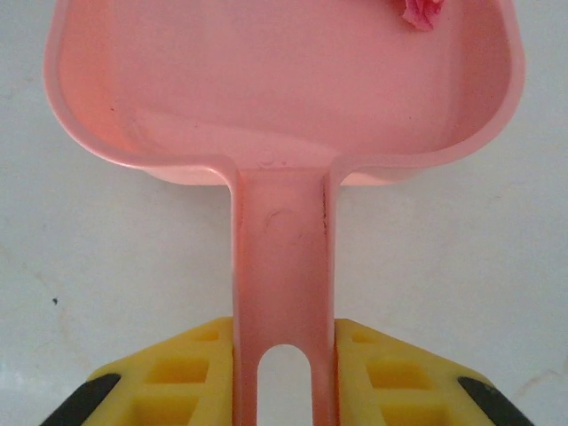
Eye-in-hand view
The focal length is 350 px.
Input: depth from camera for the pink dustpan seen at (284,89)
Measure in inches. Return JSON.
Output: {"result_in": 5.2}
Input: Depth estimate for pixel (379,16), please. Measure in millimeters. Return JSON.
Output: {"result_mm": 138}
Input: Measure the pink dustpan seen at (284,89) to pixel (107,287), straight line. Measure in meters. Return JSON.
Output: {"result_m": 0.113}
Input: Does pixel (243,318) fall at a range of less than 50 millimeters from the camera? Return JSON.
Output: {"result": false}
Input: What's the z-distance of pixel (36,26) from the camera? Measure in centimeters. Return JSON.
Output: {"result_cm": 15.3}
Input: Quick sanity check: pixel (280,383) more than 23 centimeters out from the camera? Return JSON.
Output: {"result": false}
